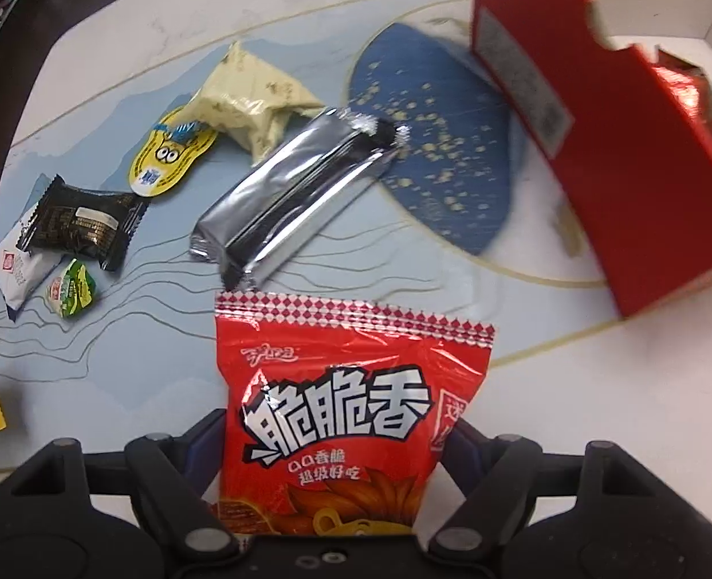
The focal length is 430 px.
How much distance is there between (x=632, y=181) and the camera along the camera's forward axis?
0.504ft

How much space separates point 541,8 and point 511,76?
0.206 ft

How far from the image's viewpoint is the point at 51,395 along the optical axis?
211 millimetres

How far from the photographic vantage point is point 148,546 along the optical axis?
0.05m

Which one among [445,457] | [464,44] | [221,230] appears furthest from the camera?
[464,44]

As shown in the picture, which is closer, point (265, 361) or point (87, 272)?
point (265, 361)

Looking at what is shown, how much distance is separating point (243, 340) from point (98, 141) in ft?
0.81

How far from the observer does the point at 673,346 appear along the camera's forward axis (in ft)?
0.61

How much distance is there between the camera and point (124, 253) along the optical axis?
234 millimetres

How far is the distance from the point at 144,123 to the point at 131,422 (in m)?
0.21

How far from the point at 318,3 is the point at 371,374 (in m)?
0.31

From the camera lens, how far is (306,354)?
133 millimetres

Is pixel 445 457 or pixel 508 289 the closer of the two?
pixel 445 457

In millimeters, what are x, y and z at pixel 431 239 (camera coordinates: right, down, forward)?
(39, -26, 218)

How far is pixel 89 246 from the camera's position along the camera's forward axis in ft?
0.71

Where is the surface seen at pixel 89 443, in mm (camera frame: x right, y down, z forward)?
(-153, 87, 200)

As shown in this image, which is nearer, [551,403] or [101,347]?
[551,403]

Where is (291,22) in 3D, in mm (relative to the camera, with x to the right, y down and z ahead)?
(-48, -211, 287)

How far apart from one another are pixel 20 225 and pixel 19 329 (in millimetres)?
76

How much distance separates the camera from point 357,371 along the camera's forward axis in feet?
0.42

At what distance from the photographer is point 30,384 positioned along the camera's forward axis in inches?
8.46

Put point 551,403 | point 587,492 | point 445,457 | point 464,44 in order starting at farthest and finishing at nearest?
1. point 464,44
2. point 551,403
3. point 445,457
4. point 587,492

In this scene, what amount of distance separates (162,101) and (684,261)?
333mm
